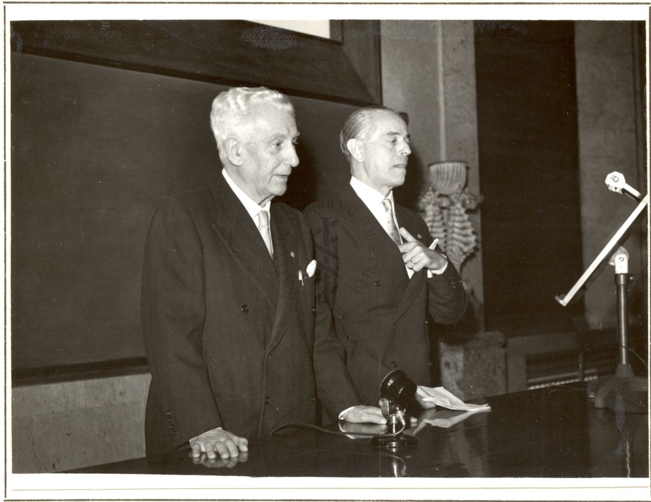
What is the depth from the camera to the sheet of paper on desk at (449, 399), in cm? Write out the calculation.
Opposite edges: (416, 390), (489, 410)
Physical span across the view ≈ 24.1 cm
Span in pixels = √((489 - 416)² + (410 - 390)²) = 76 px
Focal length ≈ 630 px
Depth = focal length · physical span / span in pixels = 630 · 24.1 / 76 = 199.8 cm
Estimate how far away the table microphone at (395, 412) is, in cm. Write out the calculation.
Opposite edges: (403, 371), (391, 452)
Physical span across the view ≈ 20.8 cm
Span in pixels = √((403 - 391)² + (452 - 371)²) = 82 px
Depth = focal length · physical span / span in pixels = 630 · 20.8 / 82 = 159.8 cm
